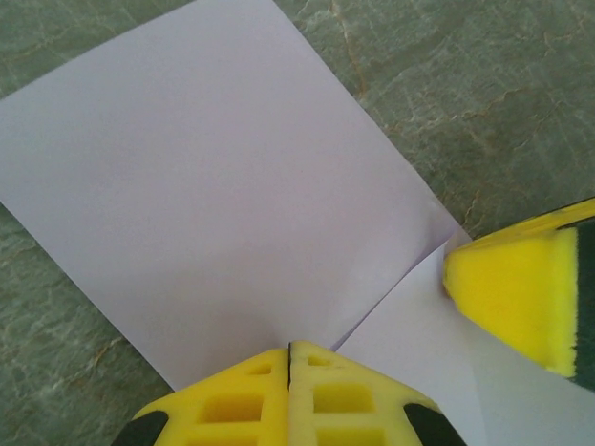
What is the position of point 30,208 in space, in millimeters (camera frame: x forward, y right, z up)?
(88, -64, 3)

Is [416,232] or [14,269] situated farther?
[416,232]

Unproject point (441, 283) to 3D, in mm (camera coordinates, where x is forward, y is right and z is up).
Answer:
(121, 46, -19)

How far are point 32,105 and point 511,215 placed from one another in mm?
156

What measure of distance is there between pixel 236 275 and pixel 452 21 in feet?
0.46

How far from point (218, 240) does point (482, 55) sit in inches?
5.35

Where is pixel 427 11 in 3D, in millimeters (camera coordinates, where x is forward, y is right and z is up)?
(152, 53, 86)

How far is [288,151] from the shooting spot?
11.5 centimetres

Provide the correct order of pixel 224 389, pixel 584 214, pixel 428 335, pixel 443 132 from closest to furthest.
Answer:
pixel 224 389
pixel 584 214
pixel 428 335
pixel 443 132

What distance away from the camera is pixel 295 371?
0.07m

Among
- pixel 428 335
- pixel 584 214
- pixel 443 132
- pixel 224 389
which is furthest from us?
pixel 443 132

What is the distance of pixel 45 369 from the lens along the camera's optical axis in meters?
0.08

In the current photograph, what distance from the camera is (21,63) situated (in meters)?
0.10

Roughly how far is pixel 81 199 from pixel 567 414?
163mm

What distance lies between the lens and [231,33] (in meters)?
0.12

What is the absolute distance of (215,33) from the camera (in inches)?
4.59

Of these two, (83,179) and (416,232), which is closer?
(83,179)

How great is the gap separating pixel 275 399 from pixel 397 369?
56mm

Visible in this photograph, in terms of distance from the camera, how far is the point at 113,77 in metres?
0.10

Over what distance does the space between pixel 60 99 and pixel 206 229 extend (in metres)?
0.05

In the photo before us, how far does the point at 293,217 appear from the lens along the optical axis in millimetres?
110

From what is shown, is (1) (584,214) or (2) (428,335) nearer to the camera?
(1) (584,214)

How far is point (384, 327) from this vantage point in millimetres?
111
